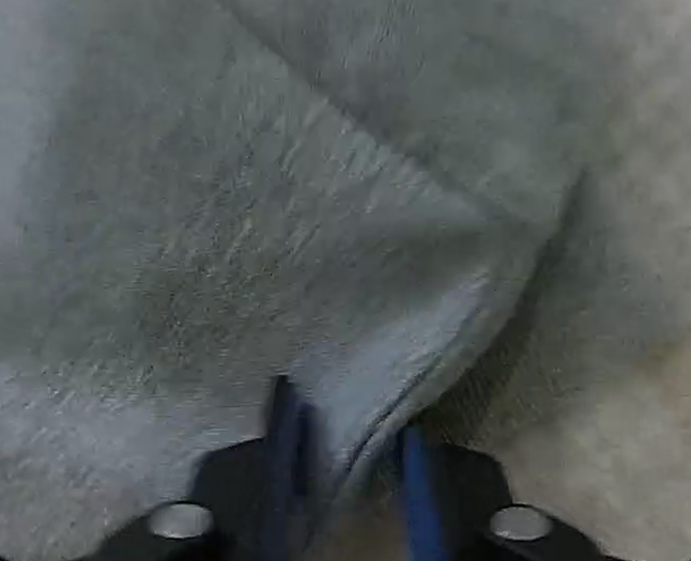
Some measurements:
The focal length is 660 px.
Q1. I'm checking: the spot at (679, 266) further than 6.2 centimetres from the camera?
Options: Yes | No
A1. Yes

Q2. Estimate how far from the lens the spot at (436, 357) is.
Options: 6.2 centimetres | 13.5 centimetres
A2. 13.5 centimetres

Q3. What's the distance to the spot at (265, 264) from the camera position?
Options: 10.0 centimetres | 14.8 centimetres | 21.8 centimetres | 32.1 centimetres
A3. 14.8 centimetres

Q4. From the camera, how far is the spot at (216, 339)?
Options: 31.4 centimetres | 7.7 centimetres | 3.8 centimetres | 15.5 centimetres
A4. 15.5 centimetres

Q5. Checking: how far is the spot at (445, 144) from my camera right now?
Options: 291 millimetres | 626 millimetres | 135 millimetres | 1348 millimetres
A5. 135 millimetres

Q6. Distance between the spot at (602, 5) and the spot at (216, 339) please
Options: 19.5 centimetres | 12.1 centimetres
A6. 12.1 centimetres

